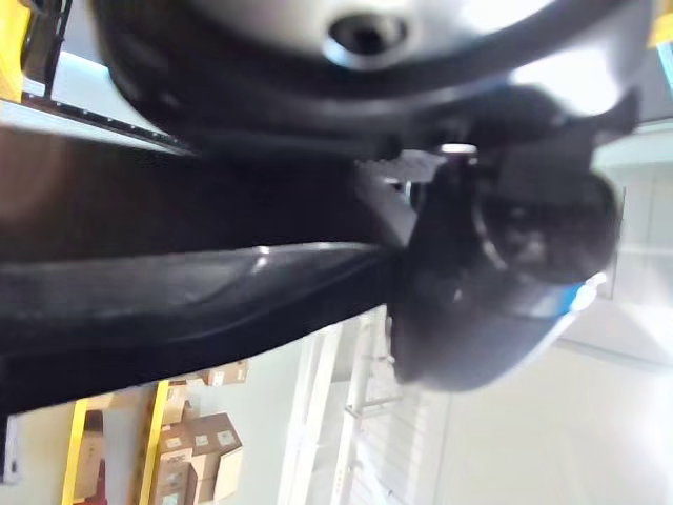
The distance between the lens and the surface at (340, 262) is 10.5 cm.
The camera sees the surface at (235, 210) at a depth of 6.4 cm.
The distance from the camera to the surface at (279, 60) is 4.4 cm.
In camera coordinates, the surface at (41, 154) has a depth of 5.4 cm.
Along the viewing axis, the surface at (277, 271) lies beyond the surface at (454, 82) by 6.4 cm.
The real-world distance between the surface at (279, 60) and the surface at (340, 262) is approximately 6.7 cm.
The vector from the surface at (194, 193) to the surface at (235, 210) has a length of 0.8 cm.
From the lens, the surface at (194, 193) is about 6.1 cm away.
